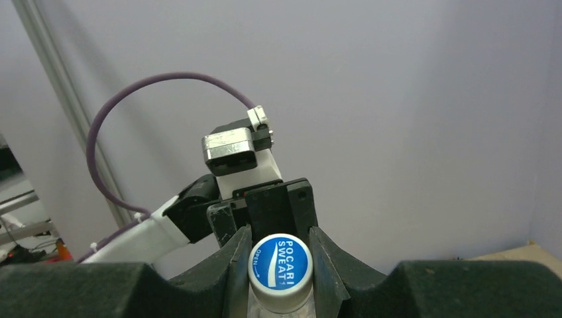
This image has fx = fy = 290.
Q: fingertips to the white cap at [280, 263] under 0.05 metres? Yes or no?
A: Yes.
